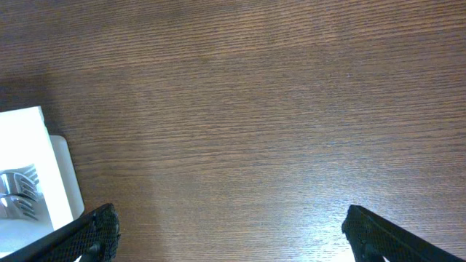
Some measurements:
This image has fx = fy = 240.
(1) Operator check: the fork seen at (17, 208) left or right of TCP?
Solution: Left.
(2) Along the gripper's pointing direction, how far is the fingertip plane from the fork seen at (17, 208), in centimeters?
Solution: Approximately 10.6 centimetres.
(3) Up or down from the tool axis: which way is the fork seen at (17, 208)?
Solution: Down.
